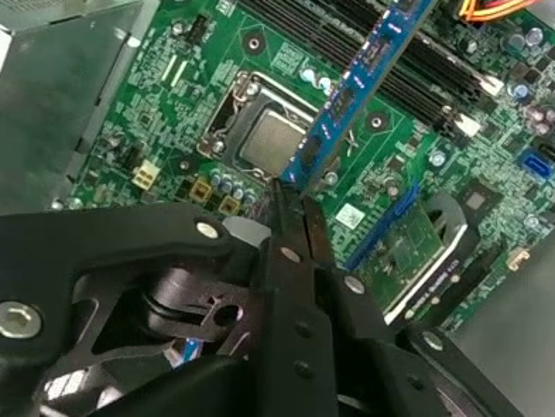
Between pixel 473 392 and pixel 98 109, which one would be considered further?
pixel 98 109

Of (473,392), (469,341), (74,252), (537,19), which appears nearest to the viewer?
(74,252)

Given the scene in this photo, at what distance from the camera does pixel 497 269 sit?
33.2 centimetres

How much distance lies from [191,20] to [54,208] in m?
0.139

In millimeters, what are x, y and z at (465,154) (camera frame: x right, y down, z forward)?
(100, -28, 307)

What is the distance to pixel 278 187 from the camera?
16.7 centimetres

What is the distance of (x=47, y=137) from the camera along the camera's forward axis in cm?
24.4

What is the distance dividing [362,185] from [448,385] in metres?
0.210

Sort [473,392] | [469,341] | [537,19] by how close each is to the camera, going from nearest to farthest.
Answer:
[473,392] → [537,19] → [469,341]

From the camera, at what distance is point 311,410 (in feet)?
0.253

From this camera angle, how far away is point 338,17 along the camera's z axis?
11.06 inches

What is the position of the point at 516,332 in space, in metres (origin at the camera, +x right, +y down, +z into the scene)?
(0.130, 0.068, 0.307)

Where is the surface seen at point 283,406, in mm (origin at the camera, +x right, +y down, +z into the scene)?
(1, 27, 75)

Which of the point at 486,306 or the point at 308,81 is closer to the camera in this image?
the point at 308,81

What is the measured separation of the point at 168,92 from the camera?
0.300 metres

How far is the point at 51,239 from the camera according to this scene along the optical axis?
0.089 metres

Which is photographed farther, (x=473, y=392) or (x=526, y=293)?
(x=526, y=293)

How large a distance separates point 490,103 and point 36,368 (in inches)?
10.15

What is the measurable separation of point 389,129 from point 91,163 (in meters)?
0.166

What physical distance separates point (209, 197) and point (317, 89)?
8.4cm

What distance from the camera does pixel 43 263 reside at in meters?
0.083

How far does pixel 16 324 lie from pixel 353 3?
9.58 inches

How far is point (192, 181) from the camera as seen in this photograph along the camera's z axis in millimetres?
318
